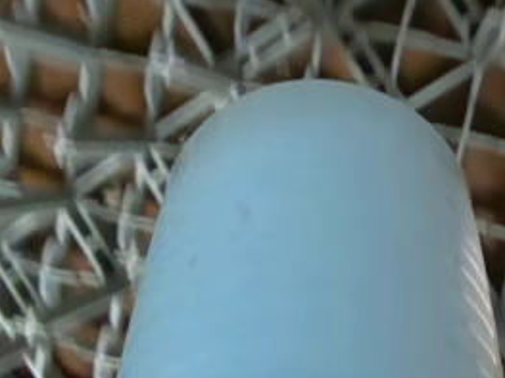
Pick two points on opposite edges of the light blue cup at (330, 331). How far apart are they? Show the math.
True span ≈ 5.8 cm
Opposite edges: (129, 331), (494, 331)
Apparent span = 494 − 129 = 365 px
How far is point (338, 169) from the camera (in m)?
0.109
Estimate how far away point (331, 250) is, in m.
0.094
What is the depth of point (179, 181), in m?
0.122
